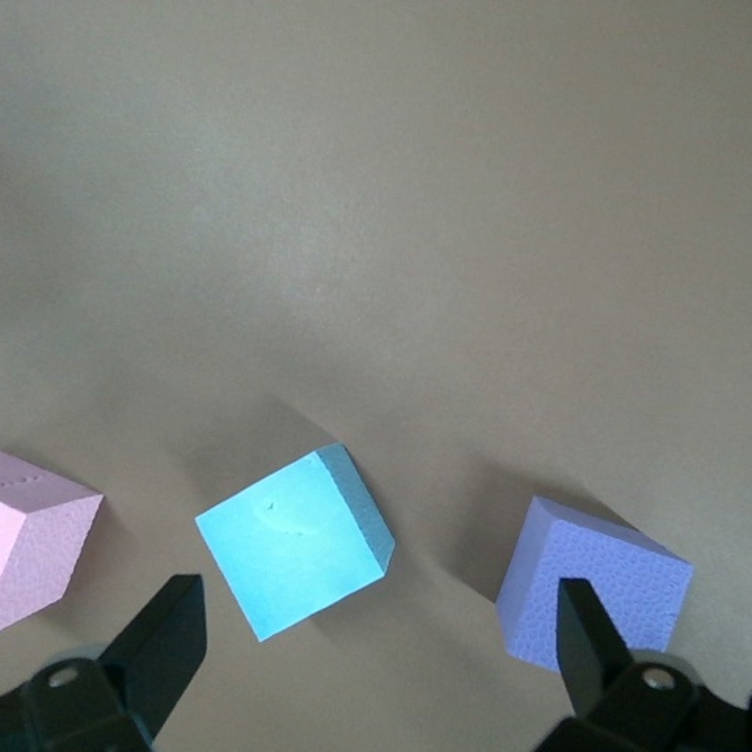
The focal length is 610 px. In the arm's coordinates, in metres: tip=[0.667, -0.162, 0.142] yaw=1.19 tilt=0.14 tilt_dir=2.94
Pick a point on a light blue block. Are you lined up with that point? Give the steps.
Light blue block: pixel (300, 539)
Spot straight below the gripper: (407, 519)
Gap right in the image ≈ -0.042 m
Gap up in the image ≈ 0.003 m
Image right, in the arm's axes = (cos(yaw), sin(yaw)) = (cos(1.19), sin(1.19)) = (0.372, 0.928)
Image up, in the arm's axes = (-sin(yaw), cos(yaw)) = (-0.928, 0.372)
Move = gap right × image right + gap up × image up = -0.042 × (0.372, 0.928) + 0.003 × (-0.928, 0.372) = (-0.018, -0.038) m
Goal = tip + move = (0.667, -0.162) + (-0.018, -0.038) = (0.649, -0.200) m
Distance to move = √((-0.018)² + (-0.038)²) = 0.042 m
Lined up (within 0.02 m)? 0.042 ≥ 0.02, so no
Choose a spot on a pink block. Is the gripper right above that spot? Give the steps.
Pink block: pixel (0, 525)
Spot straight below the gripper: (407, 519)
Gap right in the image ≈ -0.173 m
Gap up in the image ≈ 0.008 m
Image right, in the arm's axes = (cos(yaw), sin(yaw)) = (cos(1.19), sin(1.19)) = (0.372, 0.928)
Image up, in the arm's axes = (-sin(yaw), cos(yaw)) = (-0.928, 0.372)
Move = gap right × image right + gap up × image up = -0.173 × (0.372, 0.928) + 0.008 × (-0.928, 0.372) = (-0.072, -0.158) m
Goal = tip + move = (0.667, -0.162) + (-0.072, -0.158) = (0.595, -0.320) m
Distance to move = √((-0.072)² + (-0.158)²) = 0.174 m
Lined up (within 0.02 m)? 0.174 ≥ 0.02, so no
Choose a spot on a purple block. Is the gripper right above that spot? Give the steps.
Purple block: pixel (641, 580)
Spot straight below the gripper: (407, 519)
Gap right in the image ≈ 0.099 m
Gap up in the image ≈ -0.015 m
Image right, in the arm's axes = (cos(yaw), sin(yaw)) = (cos(1.19), sin(1.19)) = (0.372, 0.928)
Image up, in the arm's axes = (-sin(yaw), cos(yaw)) = (-0.928, 0.372)
Move = gap right × image right + gap up × image up = 0.099 × (0.372, 0.928) + (-0.015) × (-0.928, 0.372) = (0.051, 0.086) m
Goal = tip + move = (0.667, -0.162) + (0.051, 0.086) = (0.718, -0.076) m
Distance to move = √(0.051² + 0.086²) = 0.100 m
Lined up (within 0.02 m)? 0.100 ≥ 0.02, so no
